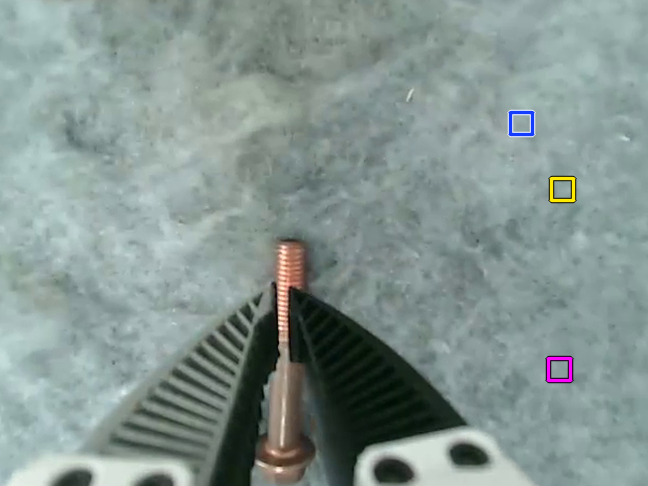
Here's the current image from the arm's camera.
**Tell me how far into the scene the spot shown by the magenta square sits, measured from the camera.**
I'd estimate 153 millimeters.

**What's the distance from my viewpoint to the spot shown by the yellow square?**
Its depth is about 142 millimeters.

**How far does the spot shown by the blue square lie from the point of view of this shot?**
Maybe 140 millimeters.

